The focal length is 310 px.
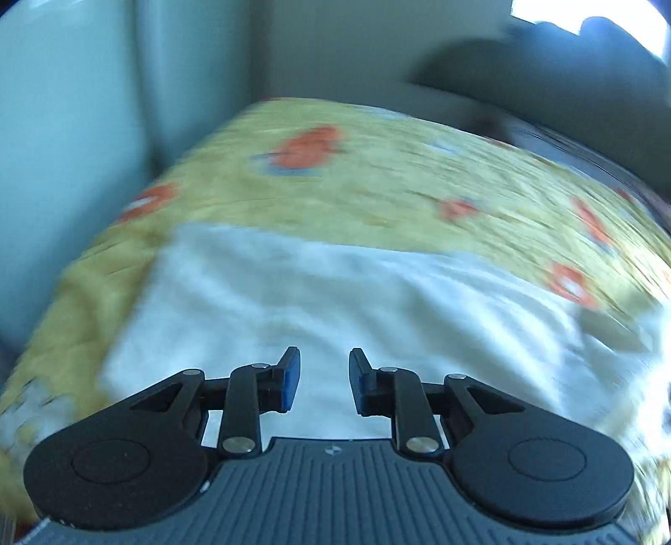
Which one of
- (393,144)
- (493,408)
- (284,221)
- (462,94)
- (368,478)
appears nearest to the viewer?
(368,478)

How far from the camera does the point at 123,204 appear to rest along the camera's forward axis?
0.752 m

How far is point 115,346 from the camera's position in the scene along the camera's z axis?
22.0 cm

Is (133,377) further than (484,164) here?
No

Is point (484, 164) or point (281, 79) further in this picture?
point (281, 79)

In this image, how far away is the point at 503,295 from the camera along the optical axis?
29.3 cm

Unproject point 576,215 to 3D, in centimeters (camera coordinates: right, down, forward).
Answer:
(51.2, -13.5, 49.4)

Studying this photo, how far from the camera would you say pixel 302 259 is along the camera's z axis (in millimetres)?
278

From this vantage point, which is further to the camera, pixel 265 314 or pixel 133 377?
pixel 265 314

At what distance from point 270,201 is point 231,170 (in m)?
0.101

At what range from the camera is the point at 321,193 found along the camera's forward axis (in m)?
0.414

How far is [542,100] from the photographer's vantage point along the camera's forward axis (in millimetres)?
1084

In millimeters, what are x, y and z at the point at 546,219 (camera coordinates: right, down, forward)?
(384, -109, 456)

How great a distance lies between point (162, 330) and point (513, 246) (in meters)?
0.434

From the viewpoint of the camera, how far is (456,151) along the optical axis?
58.8 centimetres

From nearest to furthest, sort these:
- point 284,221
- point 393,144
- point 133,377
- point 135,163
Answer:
point 133,377 < point 284,221 < point 393,144 < point 135,163

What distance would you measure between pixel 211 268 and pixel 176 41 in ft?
2.999

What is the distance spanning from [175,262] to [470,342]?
0.273 meters

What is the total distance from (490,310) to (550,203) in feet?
1.358

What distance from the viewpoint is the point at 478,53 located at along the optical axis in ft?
3.391

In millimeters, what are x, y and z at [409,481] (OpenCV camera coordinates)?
(15, 38, 49)

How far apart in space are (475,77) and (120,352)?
1.598m

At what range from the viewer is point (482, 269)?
317mm
